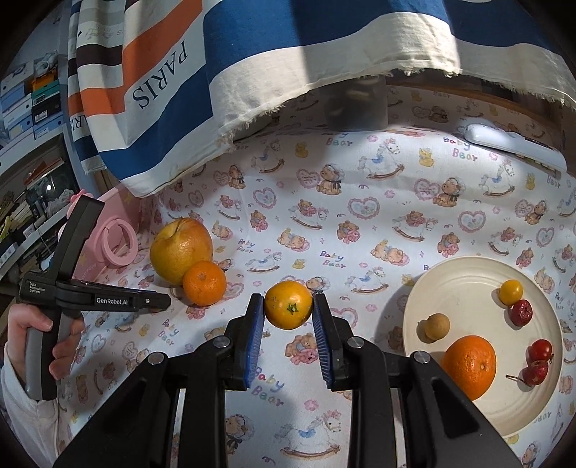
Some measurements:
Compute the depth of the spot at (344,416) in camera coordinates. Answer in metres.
0.120 metres

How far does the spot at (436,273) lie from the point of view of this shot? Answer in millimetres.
184 millimetres

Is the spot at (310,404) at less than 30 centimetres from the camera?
Yes

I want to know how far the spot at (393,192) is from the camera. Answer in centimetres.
20.8 centimetres

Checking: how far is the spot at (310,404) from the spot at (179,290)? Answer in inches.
8.6 inches

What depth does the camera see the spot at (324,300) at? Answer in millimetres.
111 millimetres

